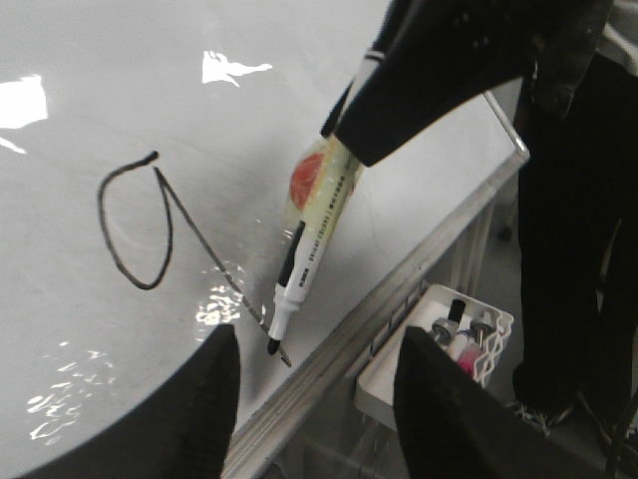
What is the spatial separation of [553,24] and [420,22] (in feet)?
0.162

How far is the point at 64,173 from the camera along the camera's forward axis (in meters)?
0.212

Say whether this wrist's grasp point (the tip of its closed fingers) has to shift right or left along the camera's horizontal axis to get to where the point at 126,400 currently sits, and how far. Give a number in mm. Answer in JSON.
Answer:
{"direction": "left", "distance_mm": 75}

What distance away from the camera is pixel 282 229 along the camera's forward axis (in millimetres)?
288

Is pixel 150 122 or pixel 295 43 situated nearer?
pixel 150 122

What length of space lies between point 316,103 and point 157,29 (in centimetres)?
12.3

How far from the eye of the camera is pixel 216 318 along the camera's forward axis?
235 mm

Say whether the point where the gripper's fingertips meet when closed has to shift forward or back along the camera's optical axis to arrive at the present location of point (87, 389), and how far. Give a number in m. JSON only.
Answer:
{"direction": "forward", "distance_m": 0.069}

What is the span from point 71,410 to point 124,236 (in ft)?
0.241

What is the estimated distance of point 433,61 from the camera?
18.5 cm

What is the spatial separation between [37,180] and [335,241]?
6.75 inches

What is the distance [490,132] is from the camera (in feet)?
1.919

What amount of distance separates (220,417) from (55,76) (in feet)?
0.651

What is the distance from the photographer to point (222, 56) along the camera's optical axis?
0.308 metres

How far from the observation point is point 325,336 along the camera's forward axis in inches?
10.91

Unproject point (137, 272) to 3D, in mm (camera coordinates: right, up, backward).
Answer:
(-80, -23, -217)

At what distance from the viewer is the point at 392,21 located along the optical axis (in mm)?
205

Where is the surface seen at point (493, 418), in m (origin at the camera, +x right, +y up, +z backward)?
(0.027, -0.031, -0.077)

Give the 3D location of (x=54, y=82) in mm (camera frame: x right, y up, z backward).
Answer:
(-120, 62, -225)

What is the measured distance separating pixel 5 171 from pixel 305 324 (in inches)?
6.22

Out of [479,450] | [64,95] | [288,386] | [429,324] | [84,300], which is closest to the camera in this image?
[479,450]

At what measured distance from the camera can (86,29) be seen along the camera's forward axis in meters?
0.247

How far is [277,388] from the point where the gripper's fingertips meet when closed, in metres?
0.137

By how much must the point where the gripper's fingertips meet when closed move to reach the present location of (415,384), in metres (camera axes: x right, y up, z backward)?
(0.018, 0.002, 0.023)

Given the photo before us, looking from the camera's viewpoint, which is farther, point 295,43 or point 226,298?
point 295,43

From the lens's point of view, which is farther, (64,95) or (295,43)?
(295,43)

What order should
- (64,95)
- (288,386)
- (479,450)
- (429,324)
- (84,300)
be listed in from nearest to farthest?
1. (479,450)
2. (84,300)
3. (64,95)
4. (288,386)
5. (429,324)
